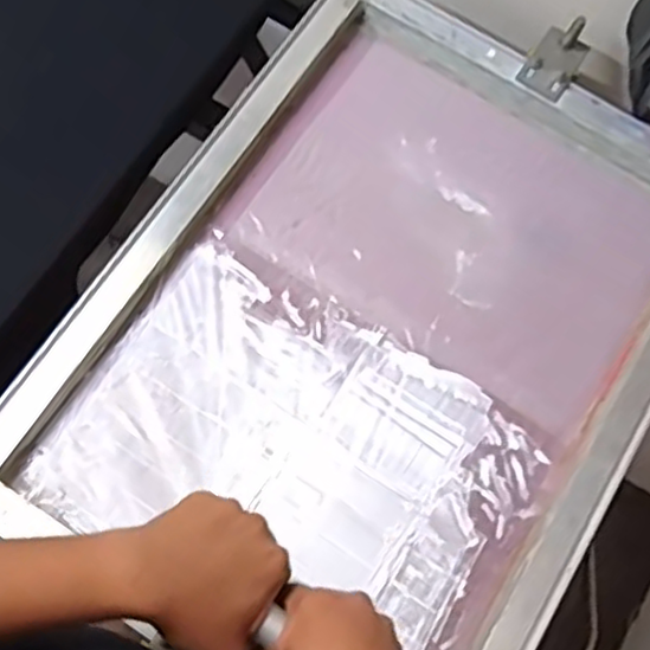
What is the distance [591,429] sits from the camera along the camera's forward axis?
0.727m

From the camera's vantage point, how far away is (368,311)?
2.435 feet

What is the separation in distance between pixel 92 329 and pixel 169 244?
0.349 ft

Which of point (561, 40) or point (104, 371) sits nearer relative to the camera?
point (104, 371)

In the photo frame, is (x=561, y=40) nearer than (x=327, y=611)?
No

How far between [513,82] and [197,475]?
0.504 m

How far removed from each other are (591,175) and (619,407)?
0.240 m

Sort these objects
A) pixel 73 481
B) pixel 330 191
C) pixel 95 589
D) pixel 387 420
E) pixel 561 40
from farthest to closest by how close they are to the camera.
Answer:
pixel 561 40, pixel 330 191, pixel 387 420, pixel 73 481, pixel 95 589

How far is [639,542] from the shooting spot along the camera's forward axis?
1579 mm

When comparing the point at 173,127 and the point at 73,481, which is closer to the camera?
the point at 73,481

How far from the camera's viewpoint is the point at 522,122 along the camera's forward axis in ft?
2.808

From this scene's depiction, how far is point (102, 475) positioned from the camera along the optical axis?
628 mm

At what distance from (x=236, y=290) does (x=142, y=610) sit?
0.349 metres

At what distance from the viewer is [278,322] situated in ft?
2.360

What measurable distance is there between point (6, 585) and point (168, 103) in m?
0.535

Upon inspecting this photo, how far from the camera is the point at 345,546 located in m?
0.643

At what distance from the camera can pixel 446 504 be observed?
0.680 metres

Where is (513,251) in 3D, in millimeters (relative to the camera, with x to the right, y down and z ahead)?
(169, -63, 796)

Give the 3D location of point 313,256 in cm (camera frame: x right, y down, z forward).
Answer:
(-1.5, -6.0, 75.4)

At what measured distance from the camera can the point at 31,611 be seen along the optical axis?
1.299 ft

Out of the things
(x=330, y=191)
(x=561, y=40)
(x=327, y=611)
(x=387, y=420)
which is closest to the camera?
(x=327, y=611)

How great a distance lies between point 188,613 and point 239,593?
35mm

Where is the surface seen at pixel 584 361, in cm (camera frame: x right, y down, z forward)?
(22.8, 3.9, 76.6)
